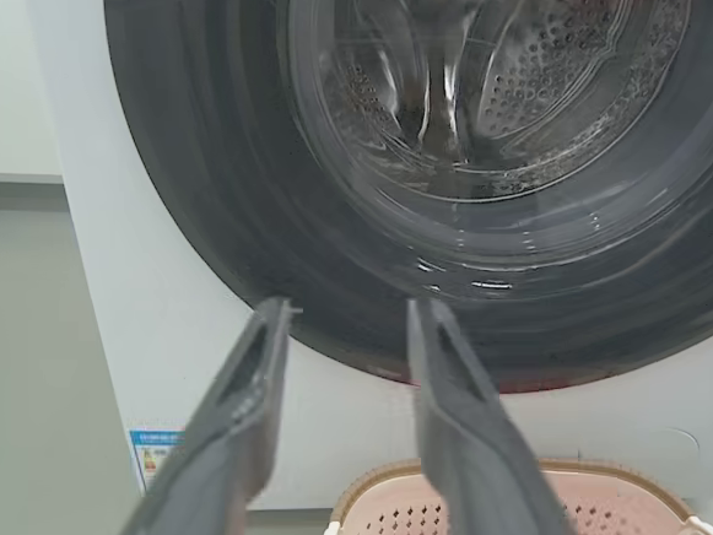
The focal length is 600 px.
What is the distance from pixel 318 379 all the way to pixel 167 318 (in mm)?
132

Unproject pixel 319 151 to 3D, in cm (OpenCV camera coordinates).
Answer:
(-2.4, -7.7, 40.4)

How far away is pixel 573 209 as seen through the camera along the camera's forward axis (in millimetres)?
450

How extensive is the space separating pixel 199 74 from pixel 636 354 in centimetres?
36.5

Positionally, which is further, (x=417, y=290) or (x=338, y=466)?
(x=338, y=466)

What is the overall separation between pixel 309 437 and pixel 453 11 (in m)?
0.365

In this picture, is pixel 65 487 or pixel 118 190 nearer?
pixel 118 190

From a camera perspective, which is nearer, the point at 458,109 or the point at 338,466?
the point at 458,109

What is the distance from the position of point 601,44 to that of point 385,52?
0.146 m

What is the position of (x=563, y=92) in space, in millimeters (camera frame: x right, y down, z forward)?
(146, -123, 429)

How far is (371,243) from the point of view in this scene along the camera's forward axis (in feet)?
1.389

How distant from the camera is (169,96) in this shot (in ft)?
1.148

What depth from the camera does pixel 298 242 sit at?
1.339 feet

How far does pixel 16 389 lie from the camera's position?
73.3 cm

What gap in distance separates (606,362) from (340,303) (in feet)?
0.681

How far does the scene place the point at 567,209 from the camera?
0.451 m

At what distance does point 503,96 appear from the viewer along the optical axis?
16.87 inches

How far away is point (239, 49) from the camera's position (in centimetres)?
34.9

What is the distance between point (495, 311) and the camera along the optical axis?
0.438 meters

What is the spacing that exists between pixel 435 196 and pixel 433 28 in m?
0.114

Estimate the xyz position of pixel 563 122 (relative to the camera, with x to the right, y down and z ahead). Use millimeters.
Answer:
(150, -105, 439)
